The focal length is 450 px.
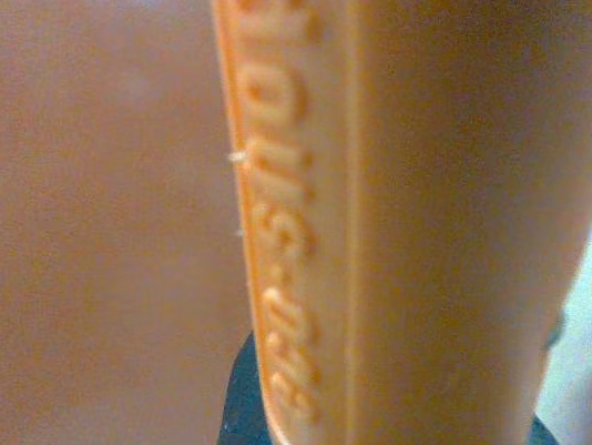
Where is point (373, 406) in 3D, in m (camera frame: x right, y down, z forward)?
(0.010, 0.024, 0.058)

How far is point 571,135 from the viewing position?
45 mm

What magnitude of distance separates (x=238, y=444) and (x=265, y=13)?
6.0cm

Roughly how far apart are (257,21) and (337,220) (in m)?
0.023

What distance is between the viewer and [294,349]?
62mm

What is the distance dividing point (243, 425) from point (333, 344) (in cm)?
2.5

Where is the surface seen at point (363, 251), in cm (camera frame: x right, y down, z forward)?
(0.8, 0.3, 5.1)

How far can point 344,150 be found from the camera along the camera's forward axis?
48 millimetres

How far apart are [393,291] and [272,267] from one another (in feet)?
0.056

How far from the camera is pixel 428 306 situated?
2.03 inches

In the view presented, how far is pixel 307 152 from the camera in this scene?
0.167 ft

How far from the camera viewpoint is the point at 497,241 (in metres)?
0.048

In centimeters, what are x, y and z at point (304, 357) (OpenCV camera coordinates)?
(0.1, 1.9, 6.1)

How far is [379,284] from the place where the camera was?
52mm

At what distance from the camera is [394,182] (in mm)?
47

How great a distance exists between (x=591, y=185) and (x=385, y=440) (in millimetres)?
41

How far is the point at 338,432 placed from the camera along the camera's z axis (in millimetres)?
61
